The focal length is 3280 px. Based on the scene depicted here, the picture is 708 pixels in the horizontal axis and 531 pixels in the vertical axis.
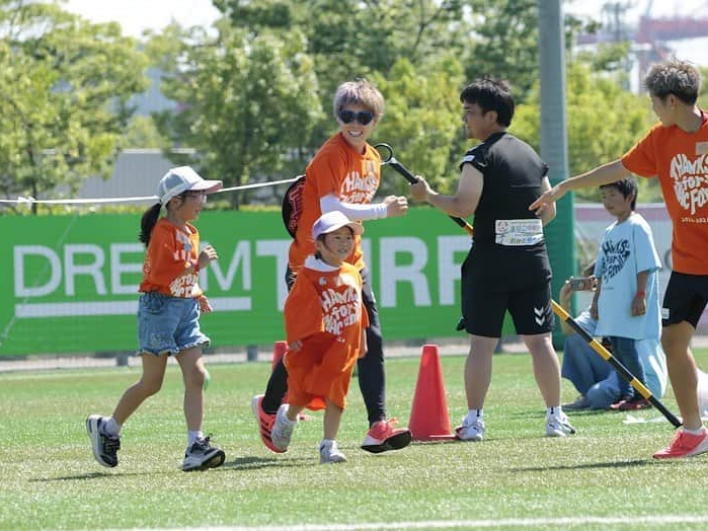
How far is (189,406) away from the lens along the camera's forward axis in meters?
16.6

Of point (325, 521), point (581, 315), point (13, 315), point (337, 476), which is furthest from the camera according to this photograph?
point (13, 315)

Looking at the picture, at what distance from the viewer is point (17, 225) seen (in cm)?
3980

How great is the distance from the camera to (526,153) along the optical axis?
19.0 meters

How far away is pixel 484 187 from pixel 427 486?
15.6 ft

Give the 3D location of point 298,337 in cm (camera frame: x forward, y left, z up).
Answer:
(1614, 27, -36)

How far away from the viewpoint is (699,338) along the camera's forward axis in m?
48.3

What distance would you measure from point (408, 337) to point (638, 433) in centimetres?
2363

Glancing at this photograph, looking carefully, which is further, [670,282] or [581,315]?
[581,315]

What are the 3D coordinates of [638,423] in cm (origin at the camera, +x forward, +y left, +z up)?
(2059, -179, -99)

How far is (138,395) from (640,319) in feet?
23.0

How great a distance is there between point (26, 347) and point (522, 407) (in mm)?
16248

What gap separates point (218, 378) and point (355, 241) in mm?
18502

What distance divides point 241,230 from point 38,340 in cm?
325

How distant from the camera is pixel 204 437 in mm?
16457

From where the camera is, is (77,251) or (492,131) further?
(77,251)

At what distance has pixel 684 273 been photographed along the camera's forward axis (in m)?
16.0

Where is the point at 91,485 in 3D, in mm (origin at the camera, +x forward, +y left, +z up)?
(15178, 1213, -1019)

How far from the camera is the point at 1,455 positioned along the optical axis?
61.4 ft

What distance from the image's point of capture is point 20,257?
39.6m

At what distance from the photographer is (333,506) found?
42.6 ft

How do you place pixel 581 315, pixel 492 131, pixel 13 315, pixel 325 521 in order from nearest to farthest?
pixel 325 521, pixel 492 131, pixel 581 315, pixel 13 315

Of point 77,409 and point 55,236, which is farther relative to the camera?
point 55,236
